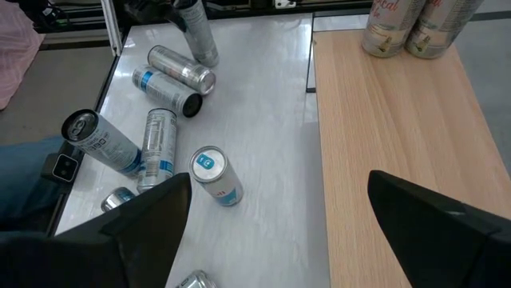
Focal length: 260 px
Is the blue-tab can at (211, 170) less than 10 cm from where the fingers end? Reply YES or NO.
NO
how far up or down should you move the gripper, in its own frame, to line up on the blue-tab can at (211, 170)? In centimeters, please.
9.7 cm down.
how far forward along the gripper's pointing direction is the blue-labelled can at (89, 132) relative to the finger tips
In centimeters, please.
Approx. 24.5 cm.
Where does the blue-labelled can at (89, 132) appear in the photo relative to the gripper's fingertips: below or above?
Above.
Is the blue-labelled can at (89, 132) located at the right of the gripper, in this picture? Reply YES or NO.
NO
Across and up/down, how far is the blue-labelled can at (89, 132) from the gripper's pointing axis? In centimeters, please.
24.1 cm to the left / 5.7 cm down.
